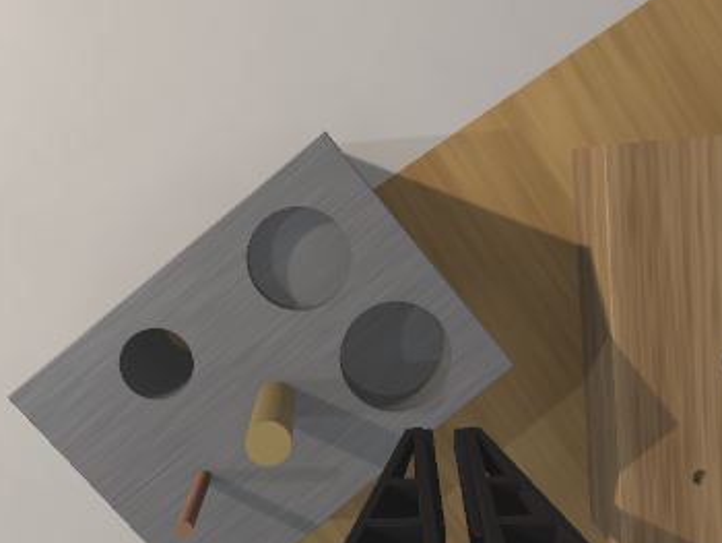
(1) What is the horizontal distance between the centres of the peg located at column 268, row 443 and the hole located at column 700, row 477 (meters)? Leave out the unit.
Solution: 0.16
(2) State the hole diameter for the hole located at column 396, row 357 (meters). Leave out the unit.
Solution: 0.03
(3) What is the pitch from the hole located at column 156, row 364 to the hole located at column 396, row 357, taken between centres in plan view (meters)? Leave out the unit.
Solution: 0.07
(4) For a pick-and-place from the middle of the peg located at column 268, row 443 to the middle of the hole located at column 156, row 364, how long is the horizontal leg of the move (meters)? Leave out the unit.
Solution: 0.04
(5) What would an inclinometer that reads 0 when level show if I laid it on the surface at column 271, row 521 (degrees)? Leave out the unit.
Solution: 0
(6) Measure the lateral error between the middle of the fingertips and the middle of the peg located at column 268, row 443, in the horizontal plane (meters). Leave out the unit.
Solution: 0.04
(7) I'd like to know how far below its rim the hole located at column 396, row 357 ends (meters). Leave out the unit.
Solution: 0.02
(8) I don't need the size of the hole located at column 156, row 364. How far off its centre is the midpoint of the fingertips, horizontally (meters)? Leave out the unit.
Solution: 0.07
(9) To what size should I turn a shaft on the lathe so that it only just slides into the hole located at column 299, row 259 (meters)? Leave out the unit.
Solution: 0.03
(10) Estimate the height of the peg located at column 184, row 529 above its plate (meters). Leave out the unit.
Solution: 0.04
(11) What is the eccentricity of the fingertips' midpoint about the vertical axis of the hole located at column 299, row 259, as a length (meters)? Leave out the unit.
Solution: 0.04
